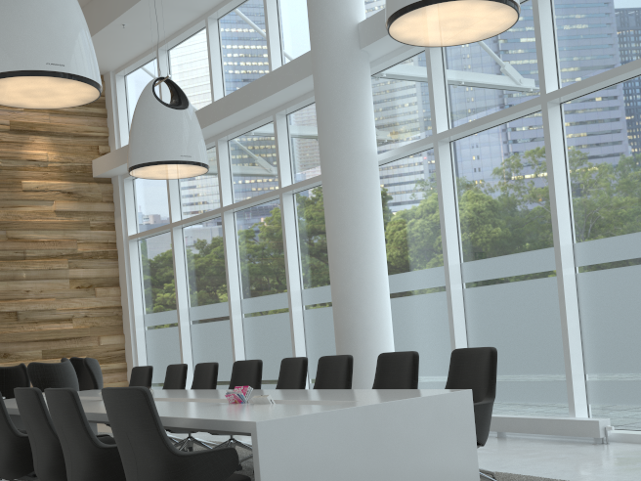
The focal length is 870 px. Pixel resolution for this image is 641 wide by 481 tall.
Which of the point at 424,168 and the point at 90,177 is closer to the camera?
the point at 424,168

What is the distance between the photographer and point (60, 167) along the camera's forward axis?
611 inches

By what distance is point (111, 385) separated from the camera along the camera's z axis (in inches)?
605

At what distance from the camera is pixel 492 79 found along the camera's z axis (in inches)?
349

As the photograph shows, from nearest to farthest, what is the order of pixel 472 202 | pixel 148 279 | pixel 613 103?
pixel 613 103 < pixel 472 202 < pixel 148 279

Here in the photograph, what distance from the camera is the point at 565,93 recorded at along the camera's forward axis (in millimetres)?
7827

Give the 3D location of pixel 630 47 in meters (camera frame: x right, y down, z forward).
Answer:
(2.66, -1.65, 7.40)

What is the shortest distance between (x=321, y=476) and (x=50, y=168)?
12142mm

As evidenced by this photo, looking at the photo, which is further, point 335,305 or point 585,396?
point 335,305

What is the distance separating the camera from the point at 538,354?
27.2 feet

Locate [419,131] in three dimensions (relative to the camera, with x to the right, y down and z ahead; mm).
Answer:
(1123, -1225, 9853)

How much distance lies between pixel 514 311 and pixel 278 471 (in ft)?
15.7

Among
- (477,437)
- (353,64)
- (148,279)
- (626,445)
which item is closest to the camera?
(477,437)

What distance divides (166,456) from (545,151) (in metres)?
5.13

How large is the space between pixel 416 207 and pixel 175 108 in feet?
9.37

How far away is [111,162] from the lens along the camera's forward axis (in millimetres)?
15252

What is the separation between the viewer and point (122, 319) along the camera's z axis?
1569cm

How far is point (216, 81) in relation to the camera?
13454 millimetres

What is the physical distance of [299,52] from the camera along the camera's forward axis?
39.0ft

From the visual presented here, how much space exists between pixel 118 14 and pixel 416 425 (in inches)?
407

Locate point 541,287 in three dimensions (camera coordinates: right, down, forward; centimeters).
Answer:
(215, 46, 828)

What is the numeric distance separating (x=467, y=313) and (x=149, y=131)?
3894mm

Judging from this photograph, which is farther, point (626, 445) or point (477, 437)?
point (626, 445)
